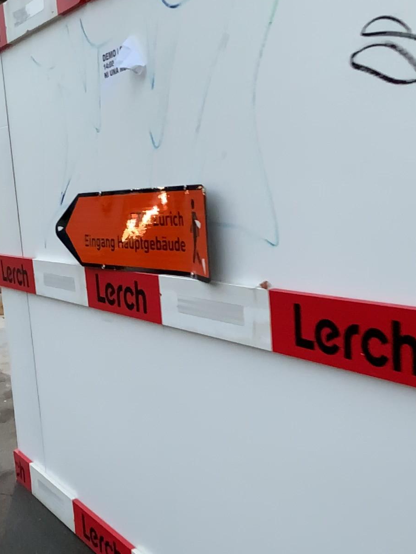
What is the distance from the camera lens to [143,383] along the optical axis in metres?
2.27

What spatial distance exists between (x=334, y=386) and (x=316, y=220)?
353 millimetres

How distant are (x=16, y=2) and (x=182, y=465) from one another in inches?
68.7

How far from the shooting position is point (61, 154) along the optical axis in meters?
2.68

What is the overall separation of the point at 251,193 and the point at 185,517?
1.06 metres

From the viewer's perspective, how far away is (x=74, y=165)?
8.35 feet

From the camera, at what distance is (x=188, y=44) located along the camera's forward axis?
1.83 meters

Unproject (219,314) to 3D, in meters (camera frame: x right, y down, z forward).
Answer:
(0.03, 0.09, 1.86)

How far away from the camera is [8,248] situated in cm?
306

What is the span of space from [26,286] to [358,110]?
6.45 ft

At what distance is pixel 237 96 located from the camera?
1699 mm

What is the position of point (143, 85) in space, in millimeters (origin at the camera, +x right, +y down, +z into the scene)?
(-179, -534, 2047)

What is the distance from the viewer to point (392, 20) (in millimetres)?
1302

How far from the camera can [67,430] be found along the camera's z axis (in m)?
2.93

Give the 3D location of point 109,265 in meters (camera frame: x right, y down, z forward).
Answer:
(-0.31, -0.04, 2.31)

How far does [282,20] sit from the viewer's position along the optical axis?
60.4 inches

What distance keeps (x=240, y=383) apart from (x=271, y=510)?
1.06 ft
